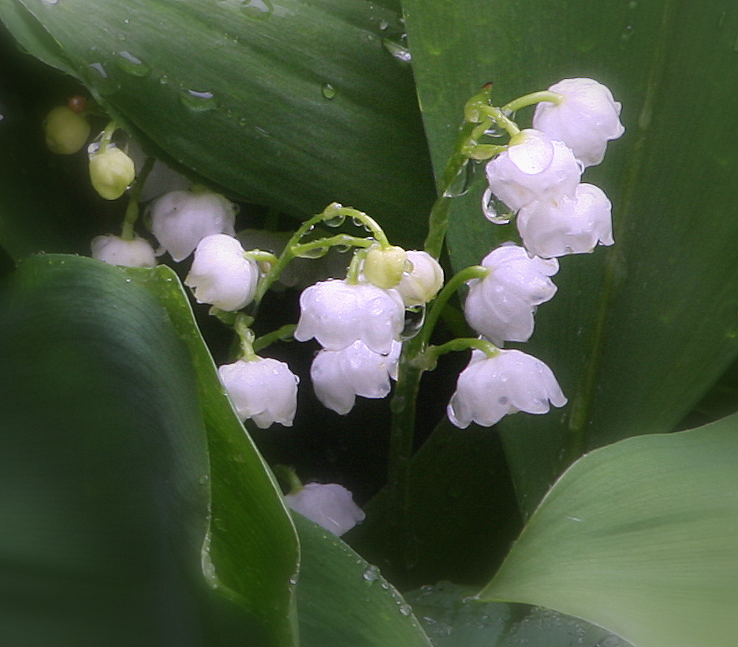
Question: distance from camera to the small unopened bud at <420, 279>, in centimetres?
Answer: 10.1 centimetres

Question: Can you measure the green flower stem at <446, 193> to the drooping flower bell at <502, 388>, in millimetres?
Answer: 16 millimetres

